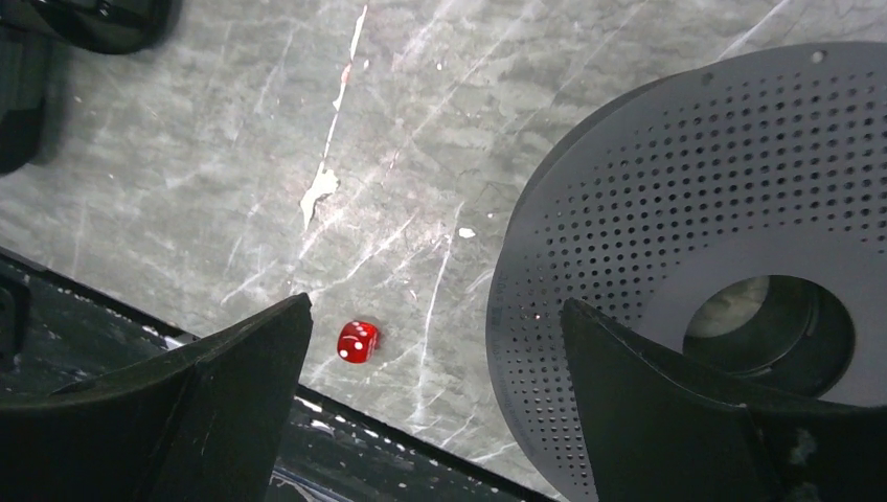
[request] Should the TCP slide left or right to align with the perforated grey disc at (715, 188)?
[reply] right
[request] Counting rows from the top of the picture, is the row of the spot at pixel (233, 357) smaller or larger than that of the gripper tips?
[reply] larger
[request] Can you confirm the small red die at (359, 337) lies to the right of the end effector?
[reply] no
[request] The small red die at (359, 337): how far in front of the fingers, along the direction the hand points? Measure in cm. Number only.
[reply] 4.1
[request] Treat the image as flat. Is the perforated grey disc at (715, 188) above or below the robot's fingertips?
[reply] above
